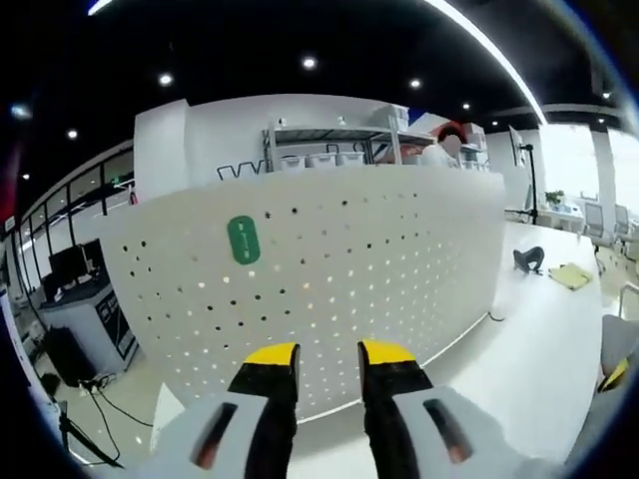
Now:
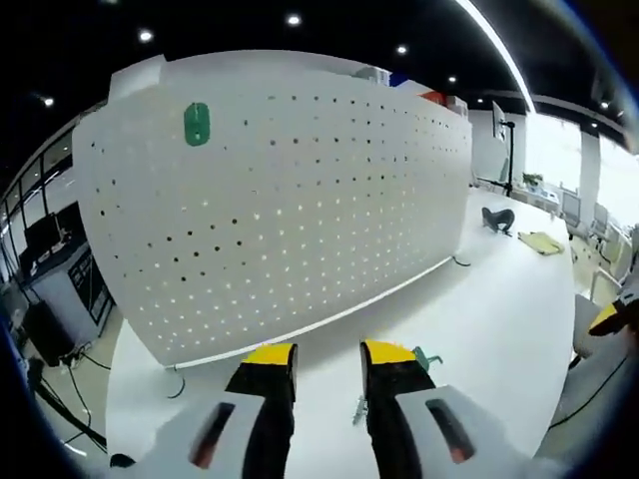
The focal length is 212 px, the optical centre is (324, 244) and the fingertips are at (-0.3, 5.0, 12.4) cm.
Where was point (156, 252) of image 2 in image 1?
[195, 320]
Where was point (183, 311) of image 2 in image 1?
[223, 376]
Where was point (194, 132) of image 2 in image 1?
[242, 249]
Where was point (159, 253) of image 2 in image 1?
[198, 321]
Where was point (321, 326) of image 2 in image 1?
[355, 405]
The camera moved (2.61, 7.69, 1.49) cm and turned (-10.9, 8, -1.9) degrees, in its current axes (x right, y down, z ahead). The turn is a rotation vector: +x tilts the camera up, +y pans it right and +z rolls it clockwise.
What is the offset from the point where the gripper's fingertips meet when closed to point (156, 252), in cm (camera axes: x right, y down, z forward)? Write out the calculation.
Same point in image 1: (195, 320)
Lens distortion: too large to triangulate
Depth: about 17.7 cm
Right of the camera: about -18.4 cm
Down from the camera: about 0.9 cm
Offset = (right, down, depth) - fingertips = (-18.4, 0.9, 17.7) - (-0.3, 5.0, 12.4) = (-18.1, -4.1, 5.3) cm
Between the fingers? no
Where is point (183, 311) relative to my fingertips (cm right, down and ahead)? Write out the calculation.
Same point in image 1: (223, 376)
Lens distortion: too large to triangulate
Depth: about 21.5 cm
Right of the camera: about -18.0 cm
Down from the camera: about 8.6 cm
Offset = (right, down, depth) - fingertips = (-18.0, 8.6, 21.5) - (-0.3, 5.0, 12.4) = (-17.7, 3.6, 9.1) cm
Between the fingers? no
